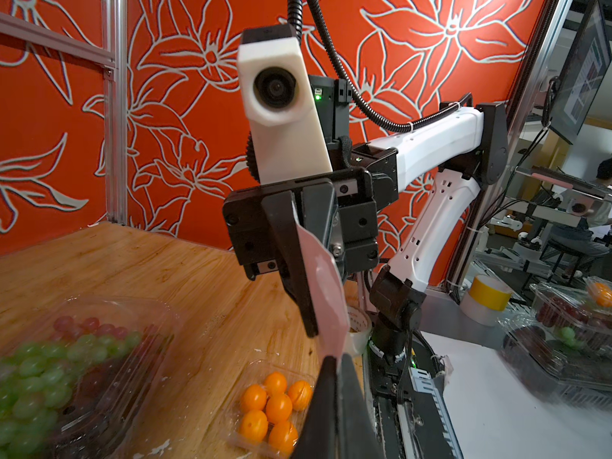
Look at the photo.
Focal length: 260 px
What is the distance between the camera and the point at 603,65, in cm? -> The point at 603,65 sits about 53.1 centimetres away.
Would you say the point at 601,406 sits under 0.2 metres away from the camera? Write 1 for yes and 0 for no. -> 0
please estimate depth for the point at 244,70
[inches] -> Roughly 5.5 inches.
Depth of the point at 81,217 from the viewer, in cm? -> That's 74.4 centimetres.
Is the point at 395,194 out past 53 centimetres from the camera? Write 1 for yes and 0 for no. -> 0
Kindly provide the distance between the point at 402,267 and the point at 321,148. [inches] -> Straight line: 12.4 inches.
